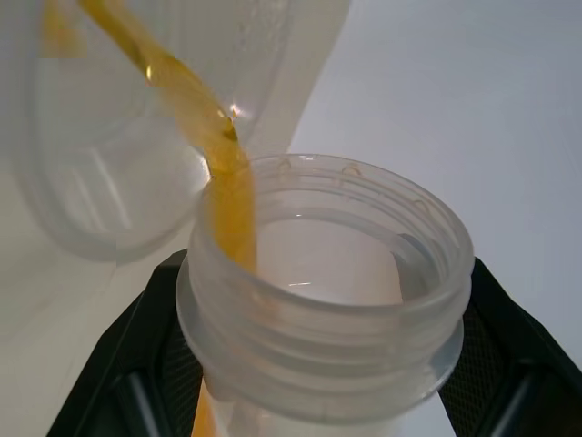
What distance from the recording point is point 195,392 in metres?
0.07

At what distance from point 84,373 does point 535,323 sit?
82 mm

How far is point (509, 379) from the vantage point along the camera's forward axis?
62mm

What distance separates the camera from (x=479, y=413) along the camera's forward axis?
0.220 feet

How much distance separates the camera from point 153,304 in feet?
0.22

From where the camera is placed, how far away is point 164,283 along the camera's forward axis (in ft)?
0.23

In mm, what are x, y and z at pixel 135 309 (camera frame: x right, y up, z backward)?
(-28, -17, -66)

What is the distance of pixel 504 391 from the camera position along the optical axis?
6.3cm

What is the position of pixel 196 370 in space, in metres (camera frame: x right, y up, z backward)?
(-0.018, -0.031, -0.071)

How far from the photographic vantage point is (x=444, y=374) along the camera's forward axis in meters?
0.07

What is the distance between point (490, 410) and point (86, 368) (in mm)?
72

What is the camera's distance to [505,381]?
63 mm

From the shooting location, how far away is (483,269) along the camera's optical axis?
77mm

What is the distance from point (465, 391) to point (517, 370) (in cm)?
1.3

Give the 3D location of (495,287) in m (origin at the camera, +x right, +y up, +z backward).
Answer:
(0.043, -0.014, -0.073)
